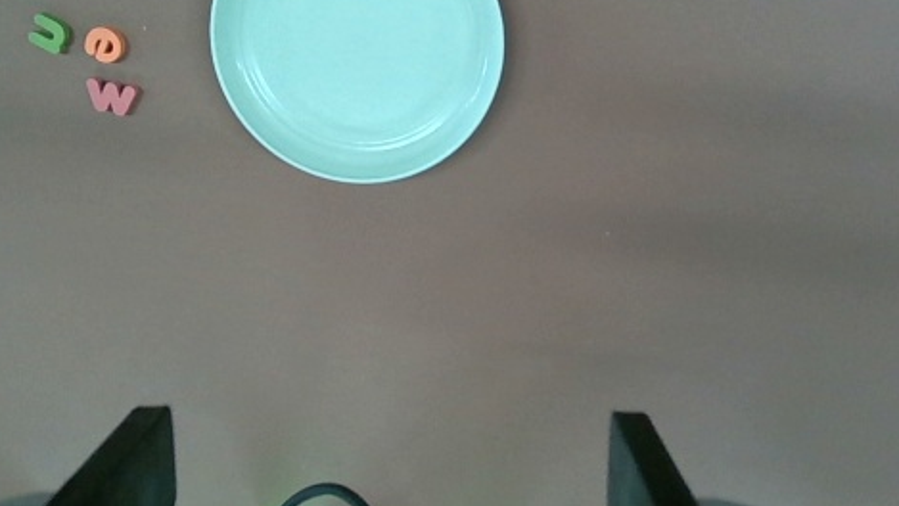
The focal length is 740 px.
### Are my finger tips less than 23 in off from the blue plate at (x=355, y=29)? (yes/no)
Yes.

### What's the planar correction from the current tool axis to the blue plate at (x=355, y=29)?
Left: 2.0 in and up: 4.2 in.

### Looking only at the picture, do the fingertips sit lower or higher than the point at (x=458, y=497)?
Higher.

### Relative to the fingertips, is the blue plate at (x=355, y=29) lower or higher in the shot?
Higher.

